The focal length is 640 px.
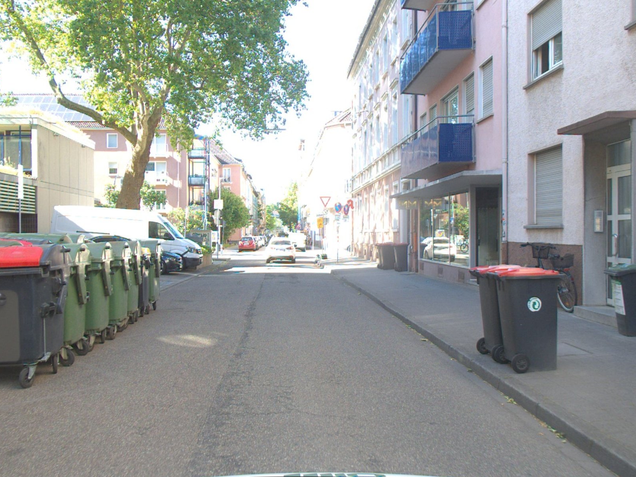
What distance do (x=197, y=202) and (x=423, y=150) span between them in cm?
5212

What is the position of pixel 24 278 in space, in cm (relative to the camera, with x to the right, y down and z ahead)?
(-303, 39, 655)

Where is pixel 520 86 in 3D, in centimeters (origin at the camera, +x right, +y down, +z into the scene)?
(432, -310, 1381)

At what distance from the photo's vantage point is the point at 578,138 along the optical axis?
11177mm

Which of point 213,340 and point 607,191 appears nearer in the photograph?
point 213,340

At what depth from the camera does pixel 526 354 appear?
22.8ft

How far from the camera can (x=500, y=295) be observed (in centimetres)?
756

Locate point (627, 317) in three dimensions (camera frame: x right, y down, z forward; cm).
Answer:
(418, 101, 879)

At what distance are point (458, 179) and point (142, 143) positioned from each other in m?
20.6

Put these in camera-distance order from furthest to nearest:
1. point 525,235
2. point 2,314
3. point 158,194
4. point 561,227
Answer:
point 158,194
point 525,235
point 561,227
point 2,314

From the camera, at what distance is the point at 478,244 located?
17455 millimetres

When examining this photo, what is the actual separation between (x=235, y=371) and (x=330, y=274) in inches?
807

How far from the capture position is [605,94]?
10.2 metres

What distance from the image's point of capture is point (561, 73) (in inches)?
466

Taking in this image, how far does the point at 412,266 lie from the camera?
24.6 meters

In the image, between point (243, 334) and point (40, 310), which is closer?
point (40, 310)

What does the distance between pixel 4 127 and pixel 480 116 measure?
25920 mm

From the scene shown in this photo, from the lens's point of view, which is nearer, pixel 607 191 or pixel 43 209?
pixel 607 191

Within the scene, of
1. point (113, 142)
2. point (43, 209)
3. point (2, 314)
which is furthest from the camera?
point (113, 142)

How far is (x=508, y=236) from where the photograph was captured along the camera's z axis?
47.5 ft

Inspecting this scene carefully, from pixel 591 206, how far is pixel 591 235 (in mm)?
464

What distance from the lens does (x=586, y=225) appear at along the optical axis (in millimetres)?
10777

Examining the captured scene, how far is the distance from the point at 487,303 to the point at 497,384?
117 centimetres
